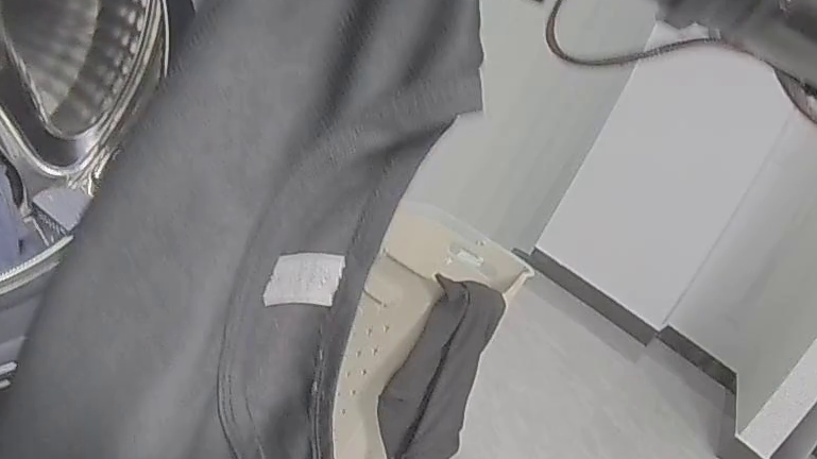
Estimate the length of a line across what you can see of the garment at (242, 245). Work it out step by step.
True size ≈ 10.5 cm
Edge pixels: (101, 189), (360, 292)
Apparent size = √((360 - 101)² + (292 - 189)²) = 279 px
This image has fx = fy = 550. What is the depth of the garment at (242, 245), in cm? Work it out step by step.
Distance from the camera = focal length × true size / apparent size = 550 × 10.5 / 279 = 20.7 cm
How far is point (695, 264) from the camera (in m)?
2.173
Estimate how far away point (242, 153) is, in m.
0.178
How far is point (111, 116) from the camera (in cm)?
59.2
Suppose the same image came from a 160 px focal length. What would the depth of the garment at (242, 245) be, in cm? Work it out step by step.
Distance from the camera = focal length × true size / apparent size = 160 × 10.5 / 279 = 6.0 cm
